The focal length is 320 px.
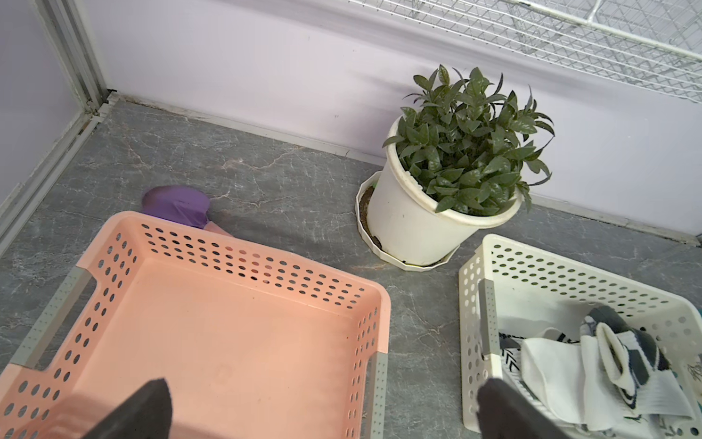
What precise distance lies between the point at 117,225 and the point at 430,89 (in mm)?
366

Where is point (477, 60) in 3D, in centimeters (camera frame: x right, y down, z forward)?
(17.2, -20.7, 46.2)

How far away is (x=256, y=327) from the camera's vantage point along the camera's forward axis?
0.36 metres

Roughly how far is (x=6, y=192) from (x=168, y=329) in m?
0.30

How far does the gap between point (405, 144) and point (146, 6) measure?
39.2 centimetres

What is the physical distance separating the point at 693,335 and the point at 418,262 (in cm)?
32.7

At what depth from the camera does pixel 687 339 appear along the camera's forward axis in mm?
431

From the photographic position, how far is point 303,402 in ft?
1.10

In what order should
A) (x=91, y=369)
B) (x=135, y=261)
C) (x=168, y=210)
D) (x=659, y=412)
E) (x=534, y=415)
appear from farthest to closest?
1. (x=659, y=412)
2. (x=168, y=210)
3. (x=135, y=261)
4. (x=91, y=369)
5. (x=534, y=415)

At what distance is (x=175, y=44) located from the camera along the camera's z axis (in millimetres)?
442

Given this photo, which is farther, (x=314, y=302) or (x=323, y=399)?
(x=314, y=302)

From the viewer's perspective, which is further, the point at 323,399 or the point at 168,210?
the point at 168,210

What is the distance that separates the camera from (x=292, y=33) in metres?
0.43

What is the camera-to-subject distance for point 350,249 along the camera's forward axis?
456 millimetres

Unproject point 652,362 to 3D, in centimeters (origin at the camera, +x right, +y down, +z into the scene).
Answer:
(35.3, 15.8, 41.6)

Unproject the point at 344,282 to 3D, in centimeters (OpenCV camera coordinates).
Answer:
(-0.9, 6.4, 34.7)

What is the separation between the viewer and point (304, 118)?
536mm

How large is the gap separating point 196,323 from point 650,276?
0.73m

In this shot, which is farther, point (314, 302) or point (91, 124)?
point (91, 124)

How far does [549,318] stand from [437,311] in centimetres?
17.2

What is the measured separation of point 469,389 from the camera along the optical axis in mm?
380

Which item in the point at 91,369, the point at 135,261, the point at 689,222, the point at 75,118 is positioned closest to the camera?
the point at 91,369

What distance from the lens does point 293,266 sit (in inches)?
13.47
